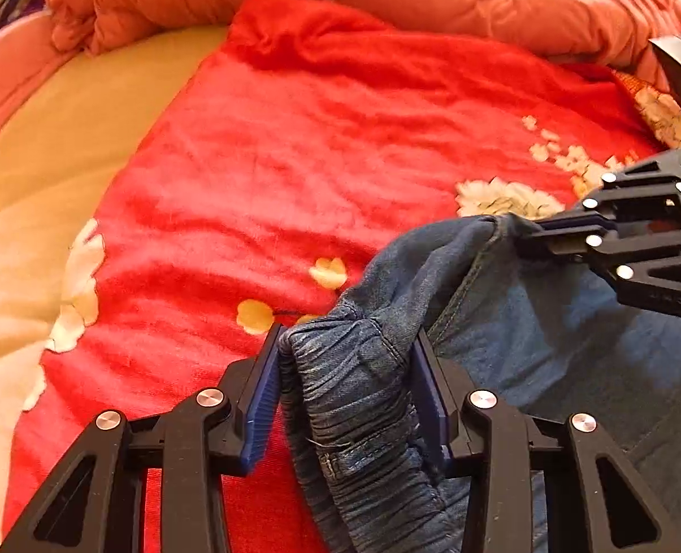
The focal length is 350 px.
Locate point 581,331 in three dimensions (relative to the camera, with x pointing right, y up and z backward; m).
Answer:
(0.129, -0.032, -0.154)

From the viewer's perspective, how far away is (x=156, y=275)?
0.503ft

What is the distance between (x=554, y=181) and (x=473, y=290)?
195 millimetres

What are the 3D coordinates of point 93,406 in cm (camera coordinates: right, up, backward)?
(-10.7, -5.9, -11.6)

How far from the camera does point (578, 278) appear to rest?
163mm

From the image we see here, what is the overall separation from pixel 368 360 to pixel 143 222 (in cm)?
14.0

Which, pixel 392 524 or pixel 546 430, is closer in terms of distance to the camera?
pixel 546 430

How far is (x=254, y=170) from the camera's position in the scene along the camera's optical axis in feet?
0.664

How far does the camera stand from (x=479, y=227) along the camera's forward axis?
0.517ft

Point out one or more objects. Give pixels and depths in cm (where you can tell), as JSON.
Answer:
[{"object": "red flowered blanket", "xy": [345, 160], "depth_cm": 23.0}, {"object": "gathered elastic waistband", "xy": [350, 397], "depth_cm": 11.7}, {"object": "cream sheet", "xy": [6, 227]}]

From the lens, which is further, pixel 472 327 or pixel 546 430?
pixel 472 327

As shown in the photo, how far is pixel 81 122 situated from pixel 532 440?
41.9 centimetres

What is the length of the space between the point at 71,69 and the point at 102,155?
11.98 inches

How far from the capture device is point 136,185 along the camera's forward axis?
183 millimetres

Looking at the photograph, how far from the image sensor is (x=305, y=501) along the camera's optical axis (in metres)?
0.112

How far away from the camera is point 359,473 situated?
10.9cm

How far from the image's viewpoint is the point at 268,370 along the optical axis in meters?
0.098

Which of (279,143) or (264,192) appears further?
(279,143)
